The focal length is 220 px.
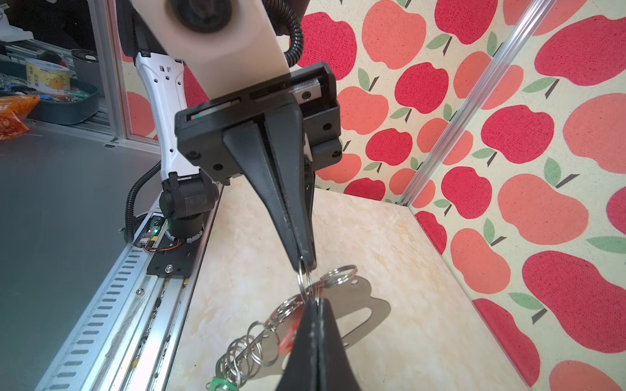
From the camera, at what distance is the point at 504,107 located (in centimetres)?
66.5

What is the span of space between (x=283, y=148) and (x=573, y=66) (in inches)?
31.96

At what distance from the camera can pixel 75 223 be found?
409mm

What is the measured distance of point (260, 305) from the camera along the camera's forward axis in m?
0.415

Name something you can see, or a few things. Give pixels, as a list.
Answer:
- red key tag (288,335)

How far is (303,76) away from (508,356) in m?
0.752

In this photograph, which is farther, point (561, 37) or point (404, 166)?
point (404, 166)

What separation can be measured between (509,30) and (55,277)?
3.830 feet

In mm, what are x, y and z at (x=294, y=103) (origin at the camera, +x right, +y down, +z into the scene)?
(-12, -43, 121)

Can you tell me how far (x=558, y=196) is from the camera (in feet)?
1.701

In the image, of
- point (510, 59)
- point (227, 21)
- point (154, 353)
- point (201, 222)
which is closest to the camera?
point (227, 21)

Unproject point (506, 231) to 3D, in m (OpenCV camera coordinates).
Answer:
(0.524, 0.118, 0.602)

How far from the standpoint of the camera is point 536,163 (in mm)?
569

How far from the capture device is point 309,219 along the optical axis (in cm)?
13.4

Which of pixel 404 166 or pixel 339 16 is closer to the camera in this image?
pixel 339 16

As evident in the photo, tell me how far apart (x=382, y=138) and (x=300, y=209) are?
0.739 m

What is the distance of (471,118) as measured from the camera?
0.755 m

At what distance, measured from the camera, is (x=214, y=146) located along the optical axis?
12.9 cm
